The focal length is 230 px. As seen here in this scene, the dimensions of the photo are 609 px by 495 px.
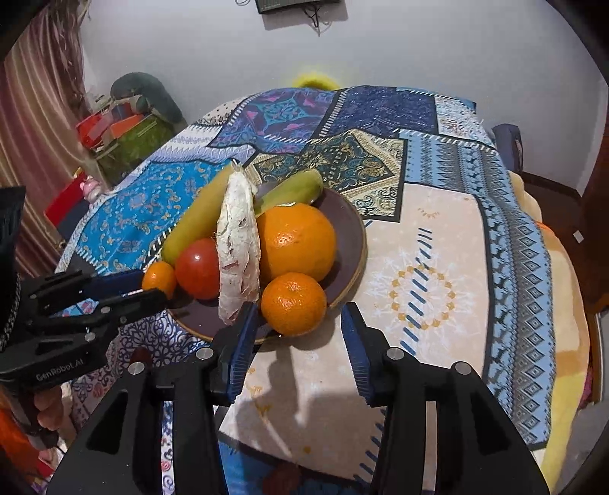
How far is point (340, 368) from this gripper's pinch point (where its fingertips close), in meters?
0.05

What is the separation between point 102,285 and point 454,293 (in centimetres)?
27.7

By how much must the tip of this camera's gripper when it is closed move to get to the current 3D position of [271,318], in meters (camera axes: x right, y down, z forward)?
(-0.016, 0.001, 0.001)

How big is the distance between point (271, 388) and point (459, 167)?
1.151 feet

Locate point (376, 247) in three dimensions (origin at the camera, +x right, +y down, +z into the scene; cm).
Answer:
(6.9, -0.4, 19.8)

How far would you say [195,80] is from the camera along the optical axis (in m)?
1.04

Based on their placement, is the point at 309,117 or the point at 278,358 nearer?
the point at 278,358

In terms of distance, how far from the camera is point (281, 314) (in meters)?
0.13

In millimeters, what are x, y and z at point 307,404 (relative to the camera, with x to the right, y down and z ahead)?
(6, 99, 131)

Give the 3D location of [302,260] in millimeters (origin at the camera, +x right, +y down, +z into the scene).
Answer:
(3, 5, 152)

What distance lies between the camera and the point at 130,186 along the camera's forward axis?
1.144 ft

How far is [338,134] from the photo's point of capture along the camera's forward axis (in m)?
0.34

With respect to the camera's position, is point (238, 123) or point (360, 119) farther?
point (238, 123)

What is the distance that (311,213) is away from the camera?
0.16 m

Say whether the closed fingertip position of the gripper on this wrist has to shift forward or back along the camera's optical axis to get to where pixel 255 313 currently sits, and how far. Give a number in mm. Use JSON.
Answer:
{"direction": "back", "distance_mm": 22}

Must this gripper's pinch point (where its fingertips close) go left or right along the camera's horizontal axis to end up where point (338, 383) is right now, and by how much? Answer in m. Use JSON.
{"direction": "right", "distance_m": 0.026}

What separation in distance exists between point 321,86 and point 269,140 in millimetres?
925

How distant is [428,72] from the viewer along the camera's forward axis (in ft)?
2.54

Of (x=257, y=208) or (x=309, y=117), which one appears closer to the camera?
(x=257, y=208)

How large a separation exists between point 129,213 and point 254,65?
115.7 centimetres

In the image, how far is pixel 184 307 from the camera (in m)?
0.18

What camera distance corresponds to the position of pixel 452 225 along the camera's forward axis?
19.2 cm

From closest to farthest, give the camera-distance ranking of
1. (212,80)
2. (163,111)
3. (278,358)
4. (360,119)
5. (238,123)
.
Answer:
(278,358)
(360,119)
(238,123)
(212,80)
(163,111)

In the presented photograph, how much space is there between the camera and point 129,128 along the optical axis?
39.92 inches

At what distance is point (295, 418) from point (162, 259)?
17.5cm

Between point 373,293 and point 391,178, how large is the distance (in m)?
0.17

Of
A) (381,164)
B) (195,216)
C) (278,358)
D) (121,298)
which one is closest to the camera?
(121,298)
